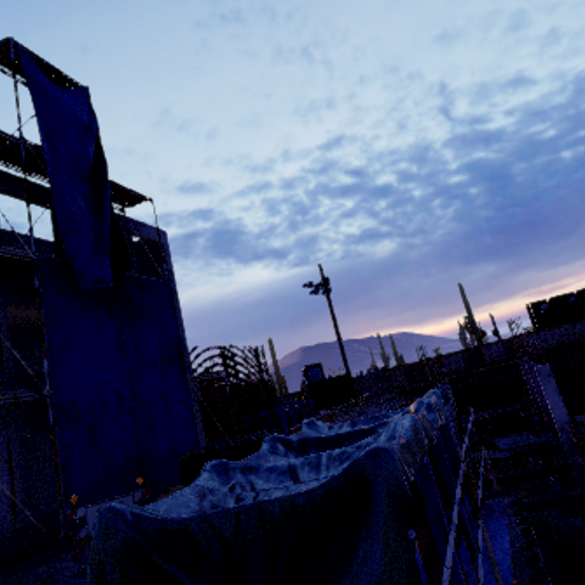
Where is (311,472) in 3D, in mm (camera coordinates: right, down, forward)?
(182, 1690, 5767)

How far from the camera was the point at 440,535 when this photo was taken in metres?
5.59

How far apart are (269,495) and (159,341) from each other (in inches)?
688

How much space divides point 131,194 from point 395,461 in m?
22.2

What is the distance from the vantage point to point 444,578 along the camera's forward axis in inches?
117

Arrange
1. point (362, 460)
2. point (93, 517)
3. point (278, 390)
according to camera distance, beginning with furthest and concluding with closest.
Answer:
point (278, 390), point (93, 517), point (362, 460)

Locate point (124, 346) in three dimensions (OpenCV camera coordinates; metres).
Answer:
(-5.91, 1.74, 20.07)

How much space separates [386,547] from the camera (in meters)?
3.68

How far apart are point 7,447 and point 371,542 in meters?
15.6

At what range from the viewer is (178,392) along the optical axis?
22.8 meters

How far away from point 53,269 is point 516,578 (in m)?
15.1

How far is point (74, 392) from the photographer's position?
55.9 ft

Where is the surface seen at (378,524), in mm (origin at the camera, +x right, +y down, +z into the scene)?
(523, 1387, 3701)

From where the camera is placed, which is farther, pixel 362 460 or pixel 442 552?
pixel 442 552

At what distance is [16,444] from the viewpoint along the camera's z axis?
16.9 metres

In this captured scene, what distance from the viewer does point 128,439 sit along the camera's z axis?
19.0m

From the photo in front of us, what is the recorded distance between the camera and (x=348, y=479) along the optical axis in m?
4.05

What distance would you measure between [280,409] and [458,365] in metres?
32.9

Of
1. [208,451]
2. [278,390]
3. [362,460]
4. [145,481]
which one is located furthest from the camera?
[278,390]

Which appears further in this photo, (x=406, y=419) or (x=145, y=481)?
(x=145, y=481)

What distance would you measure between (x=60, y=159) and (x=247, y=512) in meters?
17.3

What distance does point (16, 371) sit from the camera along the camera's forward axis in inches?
896

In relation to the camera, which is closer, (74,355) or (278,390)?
(74,355)
